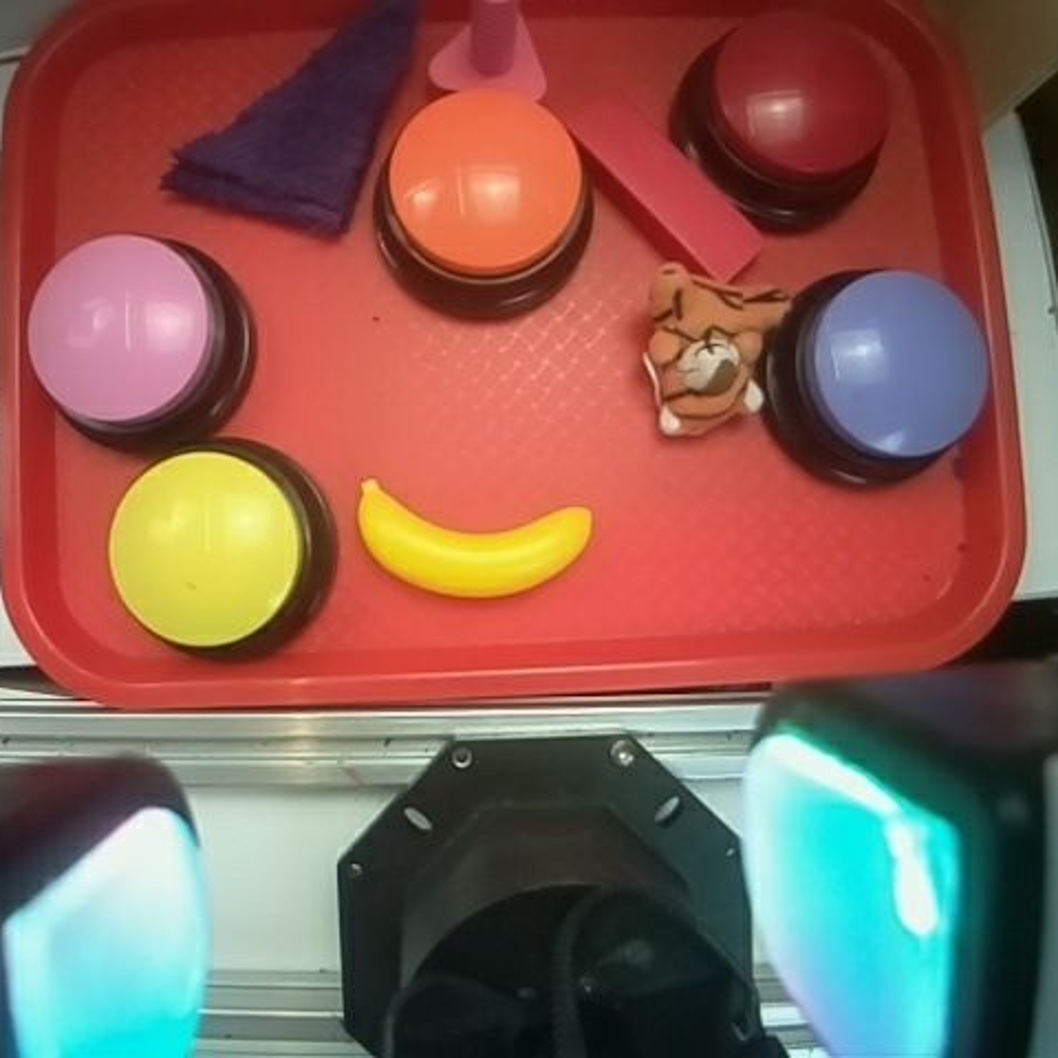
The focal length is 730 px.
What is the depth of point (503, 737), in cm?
27.3
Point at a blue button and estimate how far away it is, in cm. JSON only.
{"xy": [882, 366], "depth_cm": 25.8}
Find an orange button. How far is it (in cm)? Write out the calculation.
Pixel: (486, 186)
Endpoints: (386, 182), (583, 182)
Size in the image = 583 − 386 = 197 px
Real size ≈ 7.1 cm
Depth = focal length × real size ÷ size in the image = 730 × 7.1 ÷ 197 = 26.3 cm
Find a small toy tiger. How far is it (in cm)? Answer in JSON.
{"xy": [704, 349], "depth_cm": 26.2}
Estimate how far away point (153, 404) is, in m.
0.261
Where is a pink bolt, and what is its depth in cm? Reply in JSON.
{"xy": [494, 49], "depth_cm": 27.2}
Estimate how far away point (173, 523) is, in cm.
25.4
